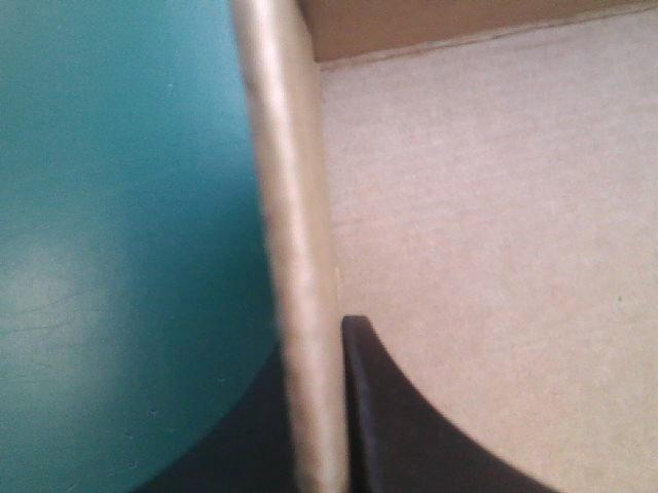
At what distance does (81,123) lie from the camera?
0.186 metres

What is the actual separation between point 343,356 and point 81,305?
0.135 meters

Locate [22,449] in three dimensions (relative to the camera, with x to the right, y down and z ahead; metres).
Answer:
(-0.117, 0.088, 0.198)

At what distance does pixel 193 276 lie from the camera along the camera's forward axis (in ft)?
0.646

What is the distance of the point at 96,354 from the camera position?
197 millimetres

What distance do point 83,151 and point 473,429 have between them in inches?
6.39

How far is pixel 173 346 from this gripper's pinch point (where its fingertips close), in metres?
0.101

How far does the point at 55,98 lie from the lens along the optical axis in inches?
7.25

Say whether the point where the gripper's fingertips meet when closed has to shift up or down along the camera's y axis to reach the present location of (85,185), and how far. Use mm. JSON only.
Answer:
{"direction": "up", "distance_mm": 45}

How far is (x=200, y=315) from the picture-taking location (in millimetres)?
199

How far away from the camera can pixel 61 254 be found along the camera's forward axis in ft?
0.627

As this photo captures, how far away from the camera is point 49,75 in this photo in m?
0.183

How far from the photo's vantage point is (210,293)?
198mm

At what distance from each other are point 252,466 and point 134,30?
16.7cm

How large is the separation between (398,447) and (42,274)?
169 mm

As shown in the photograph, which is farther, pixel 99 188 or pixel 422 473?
pixel 99 188

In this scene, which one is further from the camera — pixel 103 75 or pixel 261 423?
pixel 103 75

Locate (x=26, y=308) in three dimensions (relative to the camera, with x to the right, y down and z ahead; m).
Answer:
(-0.112, 0.033, 0.192)

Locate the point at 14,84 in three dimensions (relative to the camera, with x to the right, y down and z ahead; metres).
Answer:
(-0.110, -0.049, 0.182)

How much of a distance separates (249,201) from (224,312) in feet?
0.147

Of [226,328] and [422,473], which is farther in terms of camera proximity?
[226,328]

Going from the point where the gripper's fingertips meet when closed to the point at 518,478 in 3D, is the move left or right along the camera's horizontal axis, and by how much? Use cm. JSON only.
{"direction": "right", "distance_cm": 2.1}

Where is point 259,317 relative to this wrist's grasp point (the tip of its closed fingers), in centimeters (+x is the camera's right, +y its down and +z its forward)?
(-2.7, 0.7, 8.1)

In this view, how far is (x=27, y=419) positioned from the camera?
0.646 ft

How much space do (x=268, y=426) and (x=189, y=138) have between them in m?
0.138
